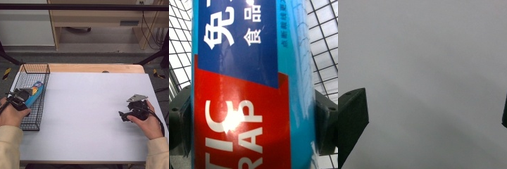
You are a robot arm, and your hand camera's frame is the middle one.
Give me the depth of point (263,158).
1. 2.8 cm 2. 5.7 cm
2
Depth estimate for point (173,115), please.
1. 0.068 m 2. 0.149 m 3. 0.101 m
1
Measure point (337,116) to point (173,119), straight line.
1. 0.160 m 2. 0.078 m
2
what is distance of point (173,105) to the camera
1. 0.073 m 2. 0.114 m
1
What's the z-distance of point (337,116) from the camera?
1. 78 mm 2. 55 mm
1
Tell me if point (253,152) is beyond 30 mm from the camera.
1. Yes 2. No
1
